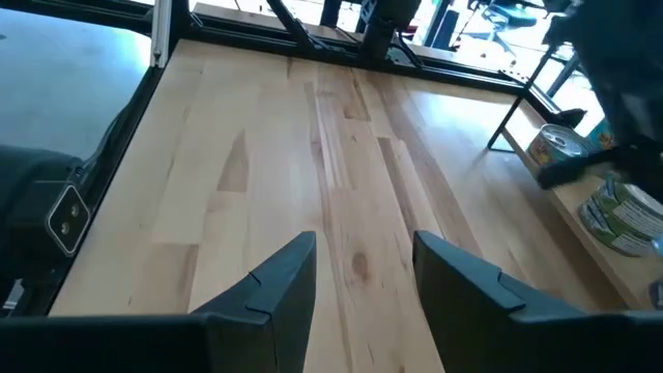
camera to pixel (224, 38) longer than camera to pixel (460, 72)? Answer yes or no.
no
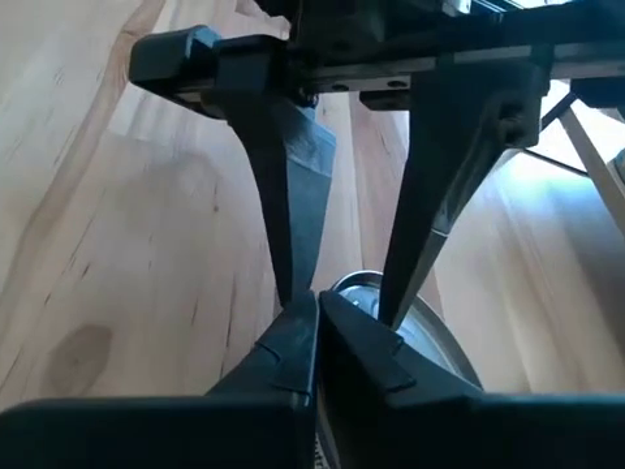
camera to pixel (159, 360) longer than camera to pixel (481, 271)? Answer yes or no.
no
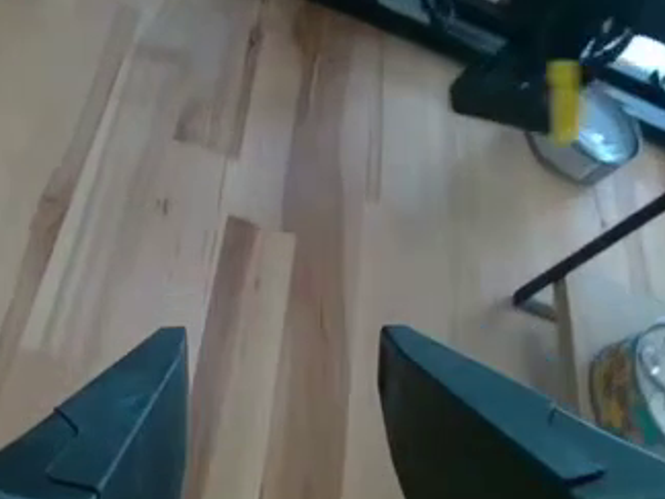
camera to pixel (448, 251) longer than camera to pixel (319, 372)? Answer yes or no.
yes
